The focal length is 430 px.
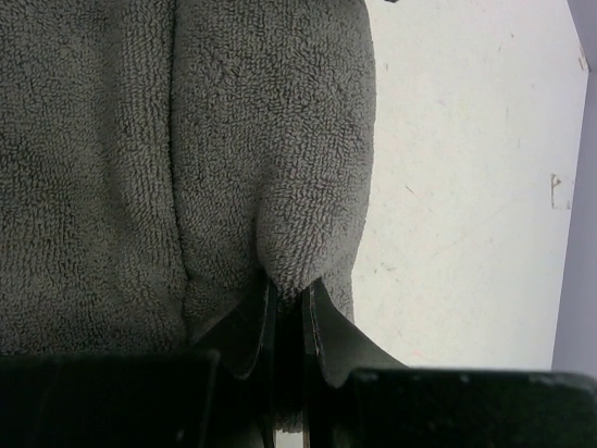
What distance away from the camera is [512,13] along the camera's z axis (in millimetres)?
443

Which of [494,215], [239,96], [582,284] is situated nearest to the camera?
[239,96]

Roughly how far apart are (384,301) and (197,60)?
19.9 cm

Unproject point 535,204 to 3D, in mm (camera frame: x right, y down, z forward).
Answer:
(275, -22, 497)

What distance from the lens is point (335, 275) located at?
133 millimetres

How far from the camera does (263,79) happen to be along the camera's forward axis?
0.417 feet

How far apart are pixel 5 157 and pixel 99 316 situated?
0.055 m

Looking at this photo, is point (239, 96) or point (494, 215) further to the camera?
point (494, 215)

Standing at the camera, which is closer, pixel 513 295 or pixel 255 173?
pixel 255 173

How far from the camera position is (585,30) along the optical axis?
0.656 m

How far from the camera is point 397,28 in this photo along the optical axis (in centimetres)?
29.0

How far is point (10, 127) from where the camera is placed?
12.4cm

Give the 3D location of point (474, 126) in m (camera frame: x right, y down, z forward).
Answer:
(0.155, -0.085, 0.377)

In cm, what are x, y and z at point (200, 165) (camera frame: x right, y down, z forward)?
(-3.0, -1.8, 13.3)

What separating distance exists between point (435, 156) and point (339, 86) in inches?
8.63

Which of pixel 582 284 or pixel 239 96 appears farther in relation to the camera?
pixel 582 284

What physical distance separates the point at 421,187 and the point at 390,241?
0.182 feet

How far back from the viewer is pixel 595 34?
0.658 meters

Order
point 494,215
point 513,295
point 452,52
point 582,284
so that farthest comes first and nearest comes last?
point 582,284 → point 513,295 → point 494,215 → point 452,52

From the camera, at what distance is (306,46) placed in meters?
0.127

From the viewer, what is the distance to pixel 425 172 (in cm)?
31.6

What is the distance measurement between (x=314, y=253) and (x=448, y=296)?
0.832 ft

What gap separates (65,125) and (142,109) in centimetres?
2.5
